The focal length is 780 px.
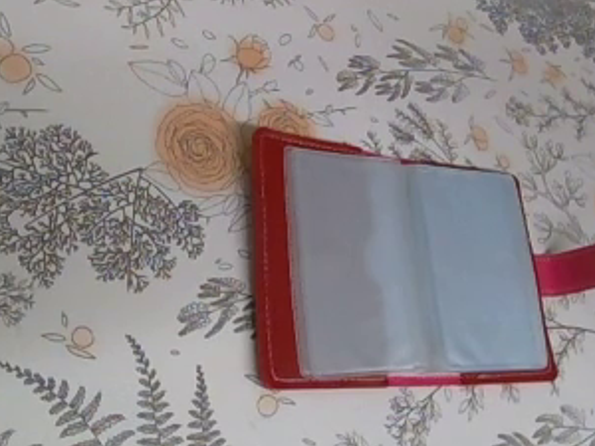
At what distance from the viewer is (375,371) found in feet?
1.028

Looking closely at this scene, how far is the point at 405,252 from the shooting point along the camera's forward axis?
1.110 ft

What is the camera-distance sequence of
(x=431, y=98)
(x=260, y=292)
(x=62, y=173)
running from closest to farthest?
(x=62, y=173) < (x=260, y=292) < (x=431, y=98)

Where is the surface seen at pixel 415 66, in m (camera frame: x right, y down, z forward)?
(0.061, -0.081, 0.395)

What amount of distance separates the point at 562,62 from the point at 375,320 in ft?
0.783

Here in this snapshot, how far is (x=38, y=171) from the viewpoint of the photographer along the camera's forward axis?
0.275 metres

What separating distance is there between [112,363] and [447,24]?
26.2 cm

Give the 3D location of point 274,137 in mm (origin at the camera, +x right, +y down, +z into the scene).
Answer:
(-9, -36, 321)

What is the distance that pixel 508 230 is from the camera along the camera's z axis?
374mm

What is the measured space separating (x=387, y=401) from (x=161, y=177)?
0.422ft

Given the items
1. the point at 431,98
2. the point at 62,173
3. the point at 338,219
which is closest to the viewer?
the point at 62,173

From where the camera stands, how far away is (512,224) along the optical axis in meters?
0.377

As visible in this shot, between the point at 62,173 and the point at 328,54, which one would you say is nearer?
the point at 62,173

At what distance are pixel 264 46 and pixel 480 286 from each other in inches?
5.77

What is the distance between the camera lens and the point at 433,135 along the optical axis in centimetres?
38.6

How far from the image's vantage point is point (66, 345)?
0.263 m

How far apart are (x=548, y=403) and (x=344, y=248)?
0.130m

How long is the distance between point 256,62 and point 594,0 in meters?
0.285

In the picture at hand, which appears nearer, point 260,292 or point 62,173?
point 62,173

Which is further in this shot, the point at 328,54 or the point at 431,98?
the point at 431,98

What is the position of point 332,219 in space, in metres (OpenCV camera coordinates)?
(0.015, -0.002, 0.324)

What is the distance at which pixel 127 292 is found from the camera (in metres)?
0.279

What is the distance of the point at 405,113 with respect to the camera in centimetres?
38.1
